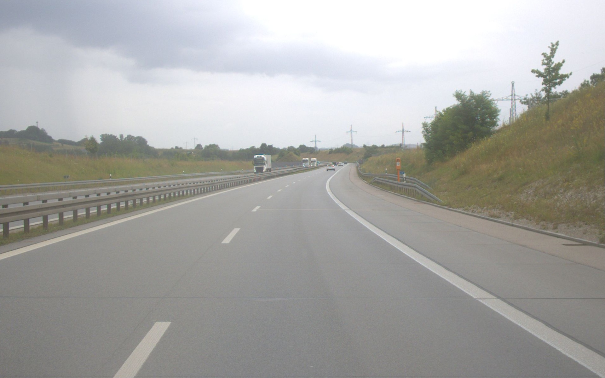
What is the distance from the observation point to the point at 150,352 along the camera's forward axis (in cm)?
903

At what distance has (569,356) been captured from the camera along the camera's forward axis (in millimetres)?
8946

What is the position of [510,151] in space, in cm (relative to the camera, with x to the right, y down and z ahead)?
(1203, -193, 6175)

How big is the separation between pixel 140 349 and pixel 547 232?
19441 mm

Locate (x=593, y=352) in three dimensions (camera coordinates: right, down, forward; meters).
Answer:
(2.50, 1.41, 9.20)

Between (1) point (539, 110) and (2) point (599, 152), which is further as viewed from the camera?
(1) point (539, 110)

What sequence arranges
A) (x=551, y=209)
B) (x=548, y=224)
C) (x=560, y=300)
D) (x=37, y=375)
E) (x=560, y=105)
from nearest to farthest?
(x=37, y=375) < (x=560, y=300) < (x=548, y=224) < (x=551, y=209) < (x=560, y=105)

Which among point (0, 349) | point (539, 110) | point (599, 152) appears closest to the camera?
point (0, 349)

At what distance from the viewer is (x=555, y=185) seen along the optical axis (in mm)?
37279

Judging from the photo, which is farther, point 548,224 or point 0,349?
point 548,224

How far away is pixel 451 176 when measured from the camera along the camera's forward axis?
73883 millimetres

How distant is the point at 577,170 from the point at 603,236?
1471 centimetres

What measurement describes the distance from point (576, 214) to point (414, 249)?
401 inches

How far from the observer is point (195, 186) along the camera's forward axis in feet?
198

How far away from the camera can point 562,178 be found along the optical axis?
125 ft

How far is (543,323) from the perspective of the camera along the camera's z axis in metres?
10.9

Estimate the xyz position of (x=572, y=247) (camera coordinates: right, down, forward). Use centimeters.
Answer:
(548, 124, 2172)

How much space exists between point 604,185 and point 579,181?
290 cm

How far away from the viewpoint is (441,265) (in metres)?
17.5

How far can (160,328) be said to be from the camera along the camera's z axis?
1029cm

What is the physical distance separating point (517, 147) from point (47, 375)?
5495cm

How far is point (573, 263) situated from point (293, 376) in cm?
1108

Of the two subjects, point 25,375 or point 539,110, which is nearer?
point 25,375
